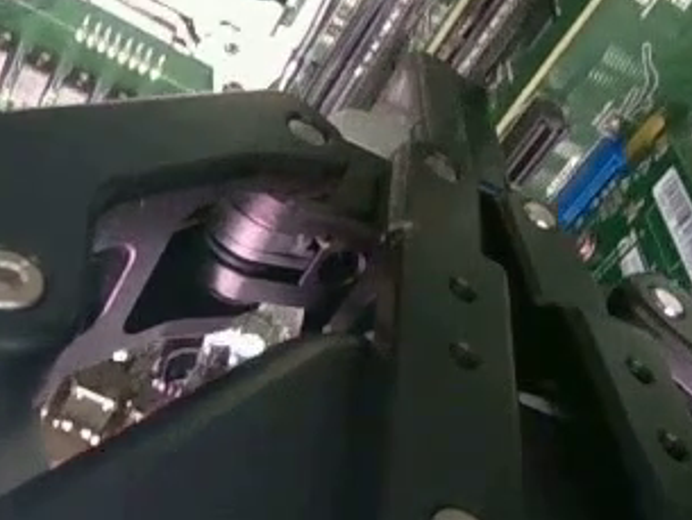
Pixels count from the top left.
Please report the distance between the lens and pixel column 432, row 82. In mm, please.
Around 154 mm
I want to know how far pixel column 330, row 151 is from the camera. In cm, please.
Around 12.4 cm
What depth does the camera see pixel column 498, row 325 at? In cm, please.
Around 9.6 cm
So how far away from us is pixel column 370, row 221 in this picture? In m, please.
Around 0.121 m
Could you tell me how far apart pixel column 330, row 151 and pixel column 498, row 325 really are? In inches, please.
Around 1.6 in
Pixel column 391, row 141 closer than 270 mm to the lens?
Yes
